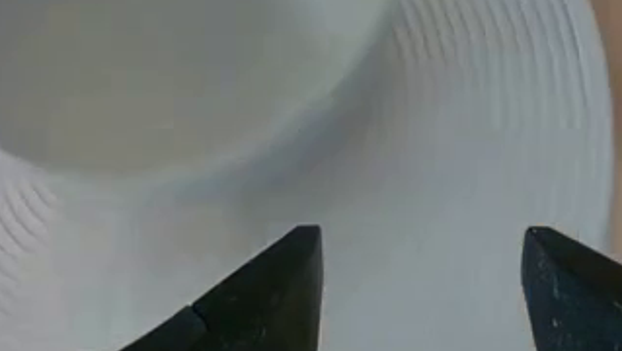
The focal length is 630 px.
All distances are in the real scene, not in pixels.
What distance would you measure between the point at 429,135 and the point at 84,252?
135 mm

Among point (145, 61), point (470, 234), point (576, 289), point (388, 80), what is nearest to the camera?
point (576, 289)

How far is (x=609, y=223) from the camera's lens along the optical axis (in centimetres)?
20.7

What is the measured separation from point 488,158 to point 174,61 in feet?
0.434

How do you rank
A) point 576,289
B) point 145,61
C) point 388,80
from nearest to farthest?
point 576,289 < point 388,80 < point 145,61

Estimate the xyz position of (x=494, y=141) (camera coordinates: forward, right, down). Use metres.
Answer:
(0.221, 0.066, -0.012)

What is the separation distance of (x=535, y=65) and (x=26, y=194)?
20.2 cm

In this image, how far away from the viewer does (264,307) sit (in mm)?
76

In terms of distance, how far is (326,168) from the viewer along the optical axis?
23.1 cm

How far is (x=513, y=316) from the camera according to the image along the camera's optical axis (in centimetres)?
20.2

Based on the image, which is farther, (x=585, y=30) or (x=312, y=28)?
(x=312, y=28)

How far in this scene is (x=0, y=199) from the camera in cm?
26.0

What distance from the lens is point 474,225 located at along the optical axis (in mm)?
213

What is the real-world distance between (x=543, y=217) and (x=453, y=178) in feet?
0.109

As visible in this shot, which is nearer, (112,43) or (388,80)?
(388,80)

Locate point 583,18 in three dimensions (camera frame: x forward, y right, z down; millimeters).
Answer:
(227, 103, -59)

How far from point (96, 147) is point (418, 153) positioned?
127 mm

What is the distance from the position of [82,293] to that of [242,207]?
6.6 cm

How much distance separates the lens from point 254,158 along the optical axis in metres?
0.171

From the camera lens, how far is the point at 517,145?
218 mm

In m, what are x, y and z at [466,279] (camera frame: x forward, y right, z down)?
(0.207, 0.052, 0.034)

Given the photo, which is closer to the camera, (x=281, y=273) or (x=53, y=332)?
(x=281, y=273)

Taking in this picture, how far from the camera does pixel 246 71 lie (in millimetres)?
253
